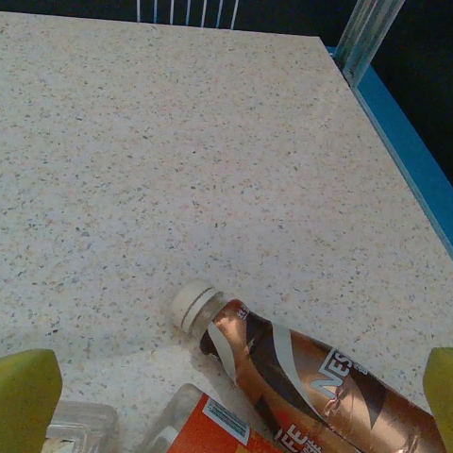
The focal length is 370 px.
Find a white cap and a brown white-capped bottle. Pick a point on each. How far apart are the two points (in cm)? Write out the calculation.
White cap: pixel (194, 294), depth ≈ 21.6 cm
Brown white-capped bottle: pixel (321, 403), depth ≈ 17.5 cm
Gap across the image ≈ 7.8 cm
Depth gap = 21.6 − 17.5 = 4.1 cm
Total distance = √(gap across the image² + depth gap²) = √(7.8² + 4.1²) = 8.8 cm
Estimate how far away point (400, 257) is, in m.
0.305
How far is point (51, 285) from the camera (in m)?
0.232
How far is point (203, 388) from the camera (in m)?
0.218
